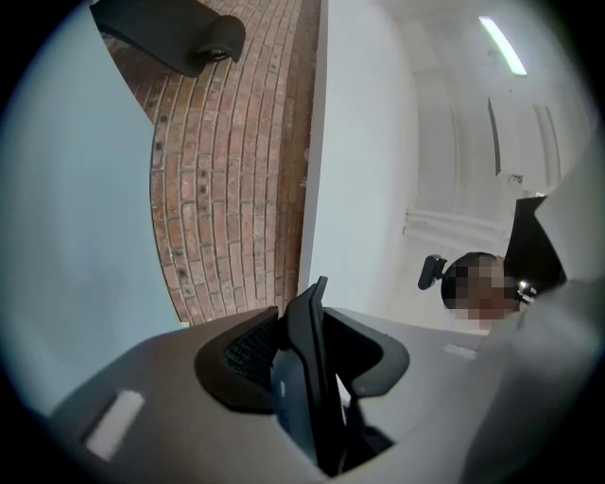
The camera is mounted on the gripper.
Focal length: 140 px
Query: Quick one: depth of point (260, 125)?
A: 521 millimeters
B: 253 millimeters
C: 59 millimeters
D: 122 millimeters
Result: A
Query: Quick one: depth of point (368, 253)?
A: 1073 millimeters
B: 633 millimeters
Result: A
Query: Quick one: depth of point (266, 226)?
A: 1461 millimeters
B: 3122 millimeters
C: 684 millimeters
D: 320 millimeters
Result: C
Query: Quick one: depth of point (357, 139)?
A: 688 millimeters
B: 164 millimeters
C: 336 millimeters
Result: A
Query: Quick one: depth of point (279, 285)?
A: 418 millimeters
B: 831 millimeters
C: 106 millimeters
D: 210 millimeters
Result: B
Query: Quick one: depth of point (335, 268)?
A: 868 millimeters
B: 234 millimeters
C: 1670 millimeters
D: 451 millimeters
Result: A
